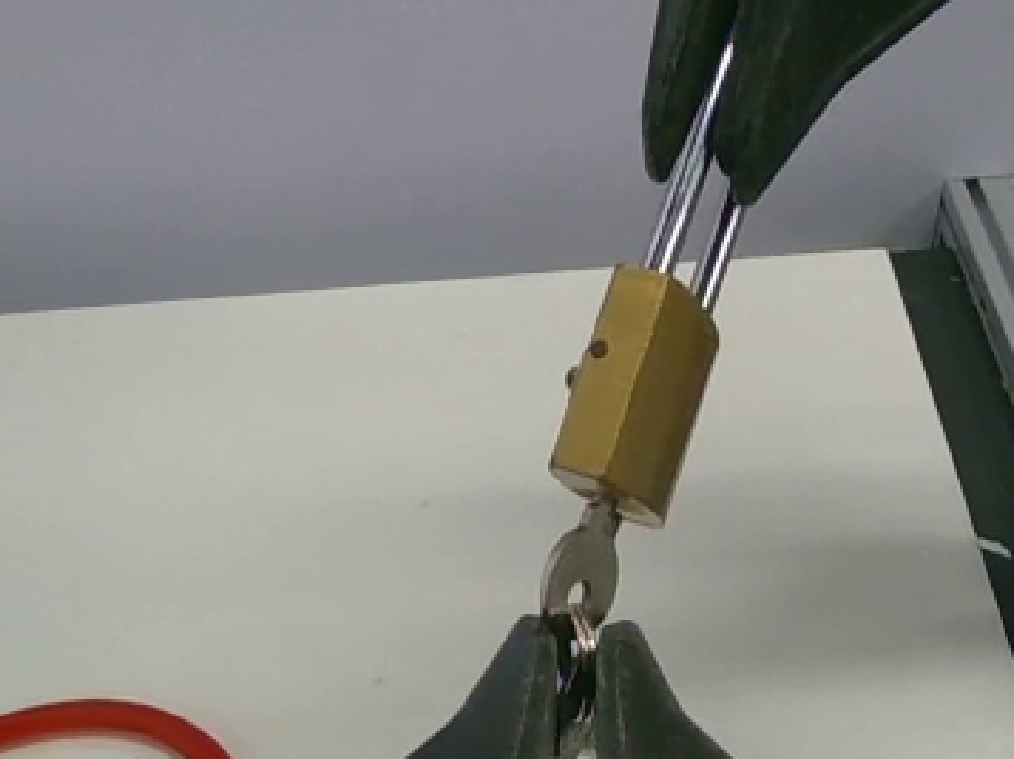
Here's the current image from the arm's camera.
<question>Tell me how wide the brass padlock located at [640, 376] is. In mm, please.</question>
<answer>17 mm</answer>
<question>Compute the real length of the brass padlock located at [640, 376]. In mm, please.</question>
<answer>28 mm</answer>
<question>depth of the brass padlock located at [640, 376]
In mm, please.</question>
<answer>134 mm</answer>
